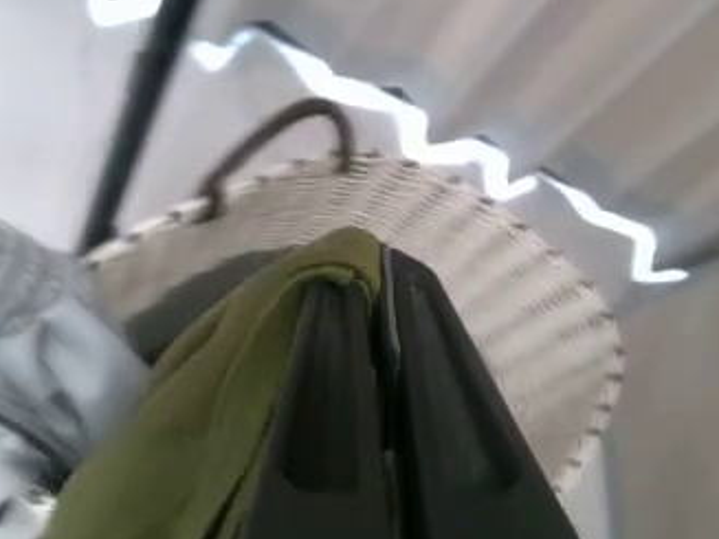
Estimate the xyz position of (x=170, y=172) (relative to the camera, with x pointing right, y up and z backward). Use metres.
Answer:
(-0.284, 0.145, -1.054)

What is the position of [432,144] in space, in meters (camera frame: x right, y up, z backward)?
(0.133, 0.232, -1.341)

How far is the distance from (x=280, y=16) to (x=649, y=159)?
710 millimetres

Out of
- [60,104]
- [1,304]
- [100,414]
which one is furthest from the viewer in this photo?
[60,104]

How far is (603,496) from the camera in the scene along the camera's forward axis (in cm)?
114.7

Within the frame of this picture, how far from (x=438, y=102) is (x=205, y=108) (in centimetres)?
42.2

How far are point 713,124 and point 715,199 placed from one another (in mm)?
166

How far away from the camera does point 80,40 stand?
109.1cm

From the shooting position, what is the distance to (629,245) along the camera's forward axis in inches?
58.28

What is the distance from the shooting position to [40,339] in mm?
372

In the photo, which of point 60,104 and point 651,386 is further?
point 651,386

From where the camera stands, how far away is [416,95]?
4.344 ft

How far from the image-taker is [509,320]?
72.6 centimetres

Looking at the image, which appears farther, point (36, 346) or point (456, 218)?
point (456, 218)

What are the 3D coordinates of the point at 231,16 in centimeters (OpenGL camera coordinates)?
(-20.8, 41.2, -115.7)

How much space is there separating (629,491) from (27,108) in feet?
3.516

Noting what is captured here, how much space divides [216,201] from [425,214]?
0.232 metres

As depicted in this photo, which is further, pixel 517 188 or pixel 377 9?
pixel 517 188

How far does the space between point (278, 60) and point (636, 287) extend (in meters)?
0.819

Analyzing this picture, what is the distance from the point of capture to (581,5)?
110.6 centimetres

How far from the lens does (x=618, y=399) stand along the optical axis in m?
1.215

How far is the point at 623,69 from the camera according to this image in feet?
3.796

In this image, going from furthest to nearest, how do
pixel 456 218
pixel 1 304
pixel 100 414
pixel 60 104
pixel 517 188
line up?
pixel 517 188, pixel 60 104, pixel 456 218, pixel 100 414, pixel 1 304
